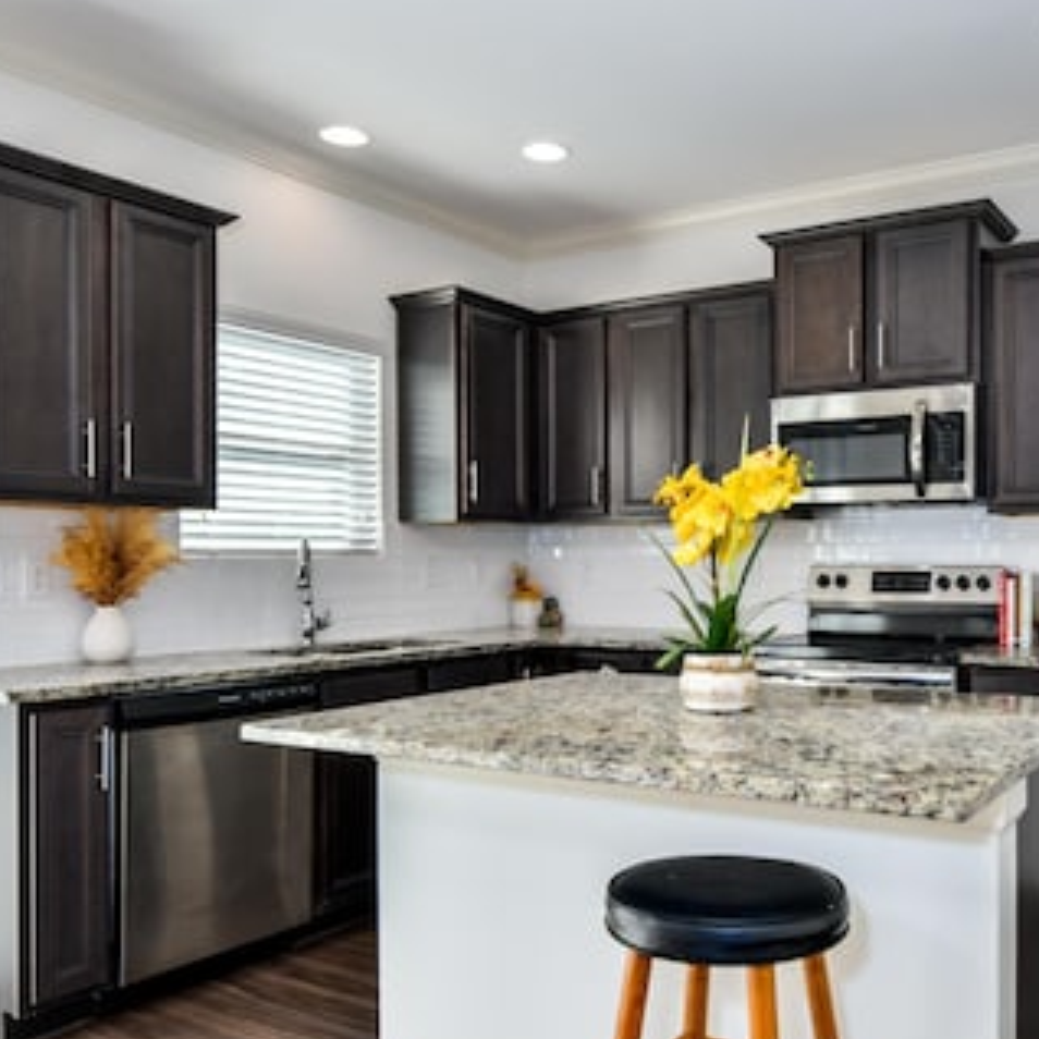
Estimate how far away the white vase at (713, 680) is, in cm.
227.7
